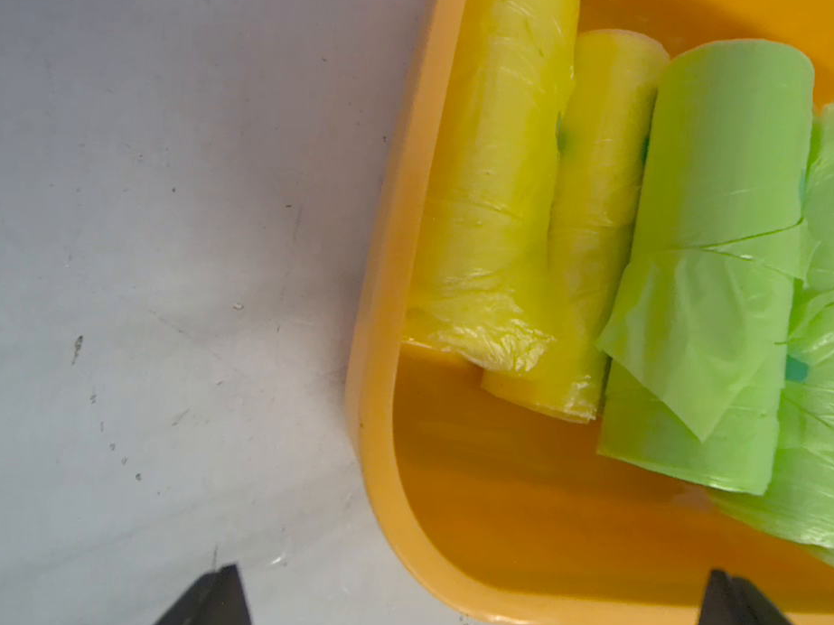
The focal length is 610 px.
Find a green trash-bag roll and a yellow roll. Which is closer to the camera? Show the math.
Green trash-bag roll: at (695, 333), depth ≈ 16.7 cm
Yellow roll: at (604, 130), depth ≈ 21.2 cm
Depths: 16.7 < 21.2
Closer to the camera: green trash-bag roll
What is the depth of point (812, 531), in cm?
19.2
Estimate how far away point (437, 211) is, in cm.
17.4
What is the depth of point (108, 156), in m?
0.18
